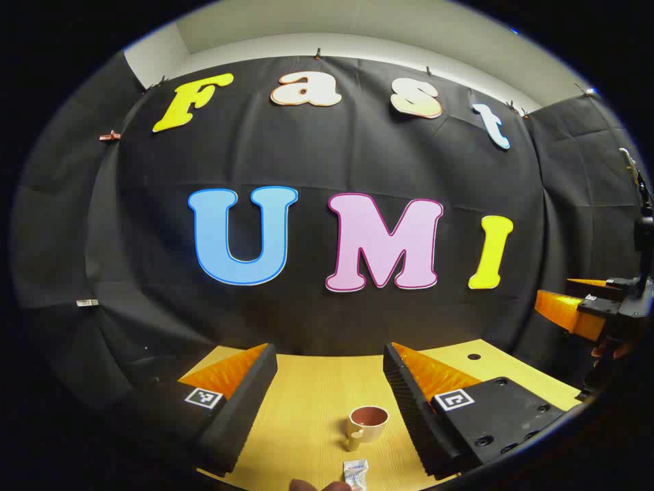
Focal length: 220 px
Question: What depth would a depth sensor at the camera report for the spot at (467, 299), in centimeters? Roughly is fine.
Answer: In camera coordinates, the spot at (467, 299) has a depth of 62 cm.

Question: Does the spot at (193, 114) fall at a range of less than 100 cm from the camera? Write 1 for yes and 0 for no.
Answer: 1

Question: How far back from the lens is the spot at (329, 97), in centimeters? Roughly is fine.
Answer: The camera's distance to the spot at (329, 97) comes out to 54 cm.

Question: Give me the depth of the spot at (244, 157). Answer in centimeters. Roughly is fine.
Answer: The photo places the spot at (244, 157) at a depth of 56 cm.

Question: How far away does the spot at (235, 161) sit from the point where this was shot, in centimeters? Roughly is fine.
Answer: Relative to the camera, the spot at (235, 161) sits at a depth of 56 cm.

